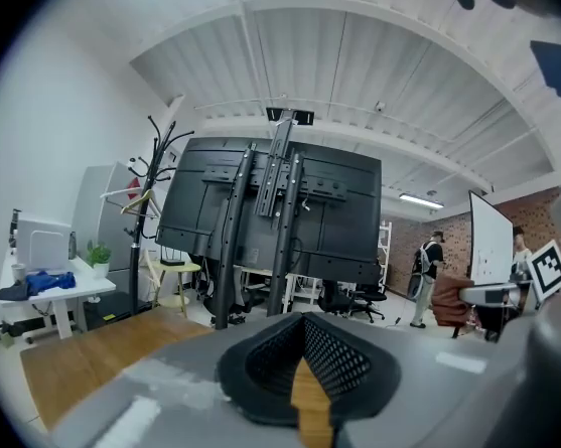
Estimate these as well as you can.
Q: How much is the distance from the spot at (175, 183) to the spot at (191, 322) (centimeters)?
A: ~74.3 cm
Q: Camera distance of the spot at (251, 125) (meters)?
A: ~2.025 m
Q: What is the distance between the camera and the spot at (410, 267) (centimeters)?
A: ~328.7 cm
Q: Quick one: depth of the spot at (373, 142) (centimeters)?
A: ~174.1 cm
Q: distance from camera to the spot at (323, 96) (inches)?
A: ~58.4 in
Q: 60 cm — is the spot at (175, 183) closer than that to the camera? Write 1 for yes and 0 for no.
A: 0
